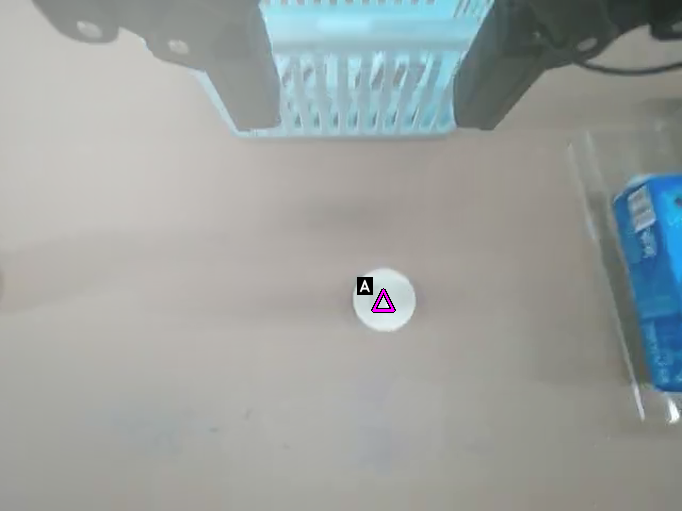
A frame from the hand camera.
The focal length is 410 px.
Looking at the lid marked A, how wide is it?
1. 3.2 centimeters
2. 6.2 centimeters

2

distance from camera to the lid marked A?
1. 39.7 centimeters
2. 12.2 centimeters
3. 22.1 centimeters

1

